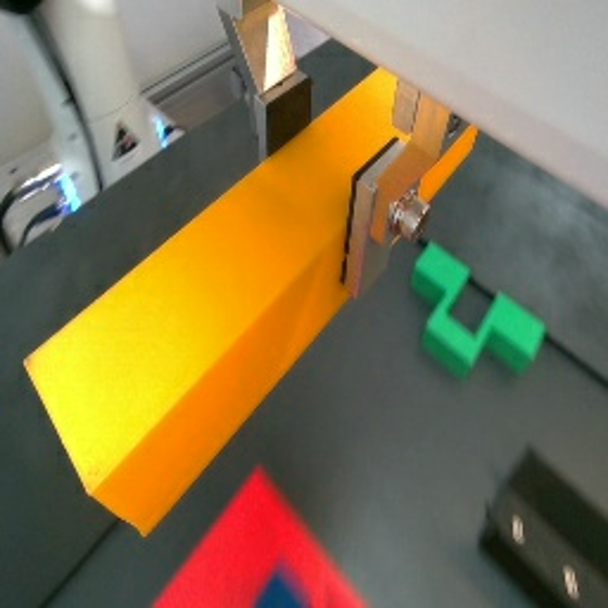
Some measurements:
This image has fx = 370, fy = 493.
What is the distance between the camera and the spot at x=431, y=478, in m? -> The depth is 0.392 meters.
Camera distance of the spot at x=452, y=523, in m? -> 0.372 meters.
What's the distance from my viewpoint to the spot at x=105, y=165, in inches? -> The spot at x=105, y=165 sits about 18.5 inches away.
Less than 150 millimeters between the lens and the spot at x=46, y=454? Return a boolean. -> False
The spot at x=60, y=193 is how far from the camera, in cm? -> About 51.5 centimeters.
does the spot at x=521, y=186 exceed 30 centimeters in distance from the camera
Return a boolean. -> True
